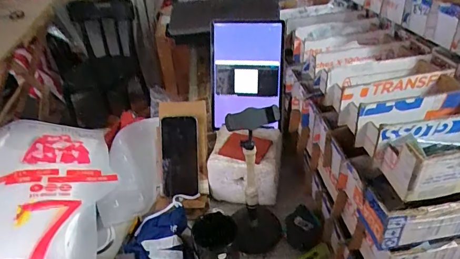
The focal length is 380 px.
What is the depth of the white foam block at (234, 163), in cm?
82.5
